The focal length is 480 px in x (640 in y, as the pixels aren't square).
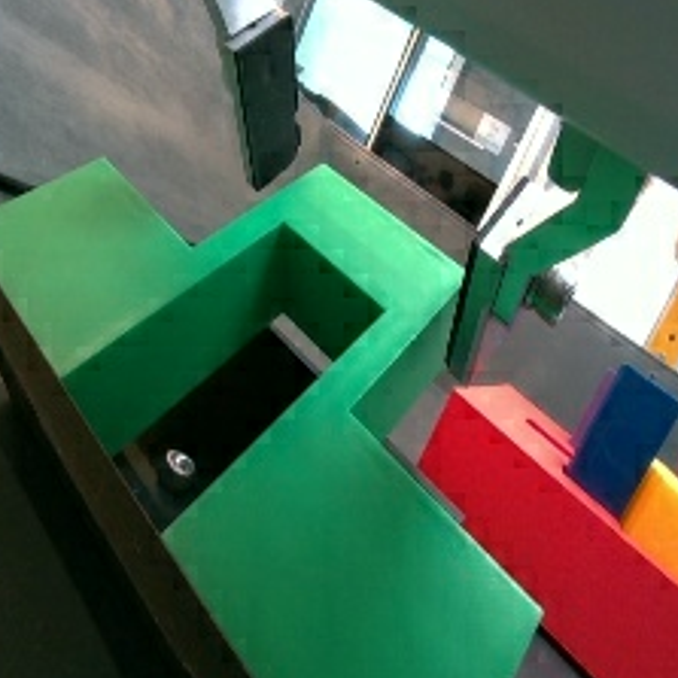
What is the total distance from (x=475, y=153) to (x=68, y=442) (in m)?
2.906

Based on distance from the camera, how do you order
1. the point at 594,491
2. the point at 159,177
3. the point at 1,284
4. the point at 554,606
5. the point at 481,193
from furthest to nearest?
the point at 481,193 → the point at 159,177 → the point at 594,491 → the point at 554,606 → the point at 1,284

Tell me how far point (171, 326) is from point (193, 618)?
0.071 meters

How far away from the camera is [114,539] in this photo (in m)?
0.082

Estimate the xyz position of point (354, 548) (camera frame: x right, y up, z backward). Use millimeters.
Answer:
(3, -32, -96)

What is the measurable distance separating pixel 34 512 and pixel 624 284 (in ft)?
5.164

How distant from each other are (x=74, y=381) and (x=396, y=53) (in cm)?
305.9

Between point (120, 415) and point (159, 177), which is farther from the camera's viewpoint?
point (159, 177)

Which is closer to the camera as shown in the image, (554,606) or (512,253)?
(512,253)

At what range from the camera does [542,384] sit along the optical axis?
20.52 inches

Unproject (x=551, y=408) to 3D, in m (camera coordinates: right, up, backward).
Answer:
(0.231, -0.057, -0.514)

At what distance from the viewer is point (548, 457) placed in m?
0.273

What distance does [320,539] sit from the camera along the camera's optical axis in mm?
96

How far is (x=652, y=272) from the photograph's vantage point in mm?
1374

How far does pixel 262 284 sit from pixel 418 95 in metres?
2.942

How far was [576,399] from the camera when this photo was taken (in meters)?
0.506

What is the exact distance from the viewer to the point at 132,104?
0.346 m

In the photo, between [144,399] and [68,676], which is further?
[144,399]

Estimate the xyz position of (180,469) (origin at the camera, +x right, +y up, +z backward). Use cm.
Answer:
(-4.8, -3.0, -14.3)

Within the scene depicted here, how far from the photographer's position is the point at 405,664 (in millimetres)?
85

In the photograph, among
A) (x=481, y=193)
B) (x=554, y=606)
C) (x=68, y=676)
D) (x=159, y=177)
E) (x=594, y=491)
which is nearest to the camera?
(x=68, y=676)

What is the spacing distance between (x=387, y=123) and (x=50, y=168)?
264.9cm

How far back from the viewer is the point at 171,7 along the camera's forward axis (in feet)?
1.342
